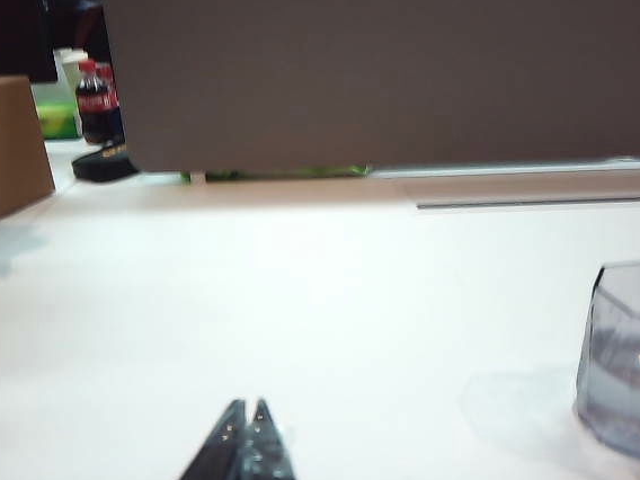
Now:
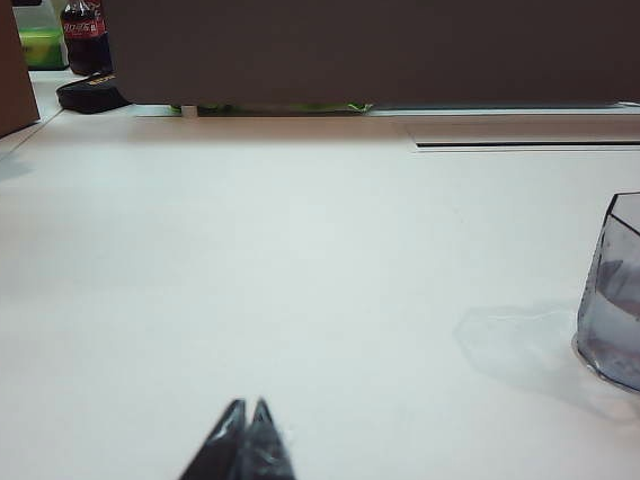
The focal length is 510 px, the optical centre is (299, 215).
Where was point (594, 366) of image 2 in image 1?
[595, 432]
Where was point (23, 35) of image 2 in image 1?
[40, 109]
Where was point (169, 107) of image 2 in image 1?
[179, 176]
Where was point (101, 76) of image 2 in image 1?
[114, 146]
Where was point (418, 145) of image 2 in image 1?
[419, 207]
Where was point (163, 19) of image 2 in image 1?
[173, 95]
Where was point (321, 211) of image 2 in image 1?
[326, 276]
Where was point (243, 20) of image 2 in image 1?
[248, 94]
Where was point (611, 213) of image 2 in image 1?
[598, 285]
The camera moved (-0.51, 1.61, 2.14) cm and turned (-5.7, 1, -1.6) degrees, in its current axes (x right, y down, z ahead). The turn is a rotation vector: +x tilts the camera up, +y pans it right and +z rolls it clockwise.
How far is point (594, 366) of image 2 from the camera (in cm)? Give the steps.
In image 1: (595, 432)
Lens distortion: small
Without the rotation = (595, 432) rotated by (5.7, -1, 1.6) degrees = (568, 380)
Shift in x = 568 - 594 = -26 px
Pixels from centre = 568 - 299 = 269 px
Depth = (focal length * move right - pixels from centre * move ahead) / shift = (510 * (-0.51) - 269 * 2.14) / (-26) = (-260.1 - 575.66) / (-26) = -835.76 / (-26) = 32.1 cm
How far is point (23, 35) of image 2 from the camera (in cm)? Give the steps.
In image 1: (40, 109)
Lens distortion: small
Without the rotation = (40, 109) rotated by (5.7, -1, 1.6) degrees = (25, 46)
Shift in y = 46 - 35 = 11 px
Pixels from centre = 46 - 215 = -169 px
Depth = (focal length * move down - pixels from centre * move ahead) / shift = (510 * 1.61 - (-169) * 2.14) / 11 = (821.1 - (-361.66)) / 11 = 1182.76 / 11 = 107.5 cm
